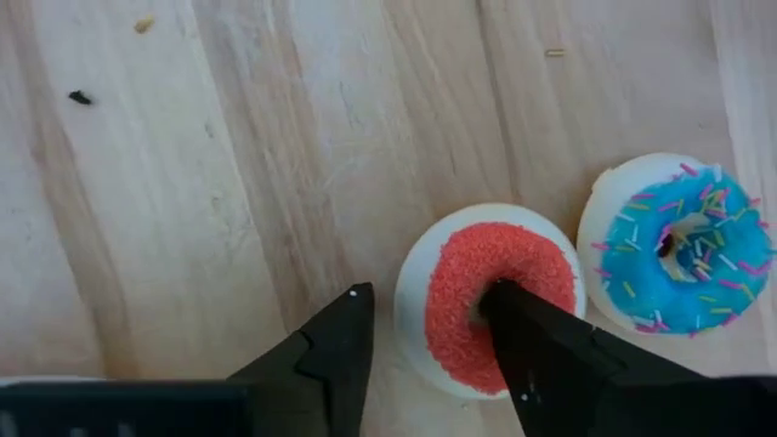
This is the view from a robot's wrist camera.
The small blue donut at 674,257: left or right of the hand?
Right.

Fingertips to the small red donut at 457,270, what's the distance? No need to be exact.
0.02 meters.

